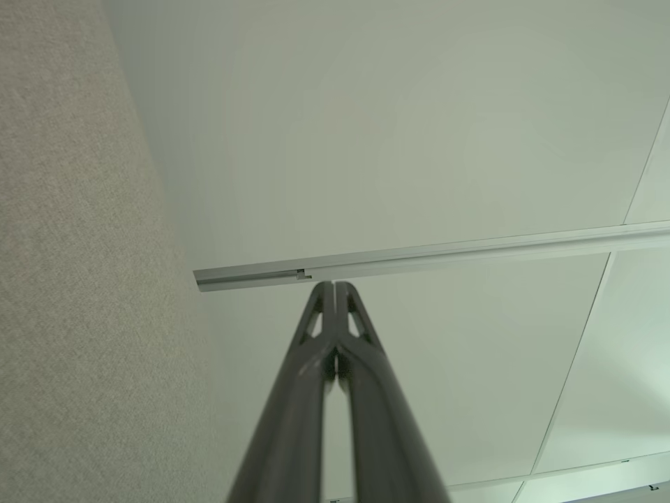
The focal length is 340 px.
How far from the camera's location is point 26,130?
7.70 inches

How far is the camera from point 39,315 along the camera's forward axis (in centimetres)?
18.5

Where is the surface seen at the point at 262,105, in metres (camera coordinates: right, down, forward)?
(-0.127, -0.253, 0.607)

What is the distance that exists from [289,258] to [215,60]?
391 millimetres

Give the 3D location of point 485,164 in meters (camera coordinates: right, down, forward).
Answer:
(0.299, -0.174, 0.682)

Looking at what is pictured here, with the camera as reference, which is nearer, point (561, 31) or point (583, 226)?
point (561, 31)

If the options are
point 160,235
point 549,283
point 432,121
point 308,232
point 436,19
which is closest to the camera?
point 160,235

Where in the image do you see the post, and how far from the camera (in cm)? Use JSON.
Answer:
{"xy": [488, 248], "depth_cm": 78.2}

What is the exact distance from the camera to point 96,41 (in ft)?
0.962

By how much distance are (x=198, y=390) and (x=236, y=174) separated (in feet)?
1.355

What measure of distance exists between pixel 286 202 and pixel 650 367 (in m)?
1.279

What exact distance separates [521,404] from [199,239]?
44.06 inches

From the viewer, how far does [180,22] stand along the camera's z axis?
54.1cm

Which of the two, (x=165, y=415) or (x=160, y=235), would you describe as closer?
(x=165, y=415)

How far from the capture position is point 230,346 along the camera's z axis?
2.865 feet

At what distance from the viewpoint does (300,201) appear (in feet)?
2.297

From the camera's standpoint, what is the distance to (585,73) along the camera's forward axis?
0.598 metres

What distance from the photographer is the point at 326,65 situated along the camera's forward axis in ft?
1.913
